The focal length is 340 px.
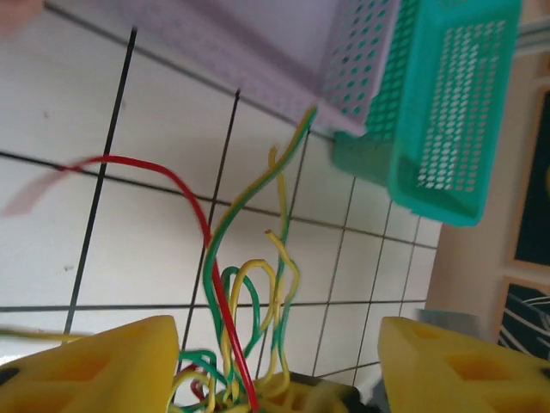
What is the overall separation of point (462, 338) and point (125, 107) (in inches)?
10.24

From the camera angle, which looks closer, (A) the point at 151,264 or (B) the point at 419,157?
(A) the point at 151,264

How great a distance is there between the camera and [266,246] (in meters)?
0.365

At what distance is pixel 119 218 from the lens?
0.263 metres

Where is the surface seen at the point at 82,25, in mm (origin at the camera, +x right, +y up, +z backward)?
(-132, 126, -231)

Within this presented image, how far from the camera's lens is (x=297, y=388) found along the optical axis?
0.555 ft

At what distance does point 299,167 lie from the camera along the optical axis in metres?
0.381

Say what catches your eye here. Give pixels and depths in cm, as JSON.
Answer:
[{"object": "lilac basket", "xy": [284, 43], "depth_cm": 34.2}, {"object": "teal basket", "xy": [447, 112], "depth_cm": 51.6}]

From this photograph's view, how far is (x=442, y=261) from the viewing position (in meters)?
0.673

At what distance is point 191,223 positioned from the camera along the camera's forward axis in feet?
0.995

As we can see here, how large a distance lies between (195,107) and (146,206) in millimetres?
93

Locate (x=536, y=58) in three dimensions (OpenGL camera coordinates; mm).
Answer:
(486, 275, -622)

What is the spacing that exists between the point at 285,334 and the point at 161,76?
0.303 m

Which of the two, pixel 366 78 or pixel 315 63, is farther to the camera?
pixel 315 63

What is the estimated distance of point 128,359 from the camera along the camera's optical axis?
6.8cm

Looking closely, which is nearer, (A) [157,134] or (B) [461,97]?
(A) [157,134]

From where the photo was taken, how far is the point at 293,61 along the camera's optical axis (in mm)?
354

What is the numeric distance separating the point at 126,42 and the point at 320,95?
7.78 inches
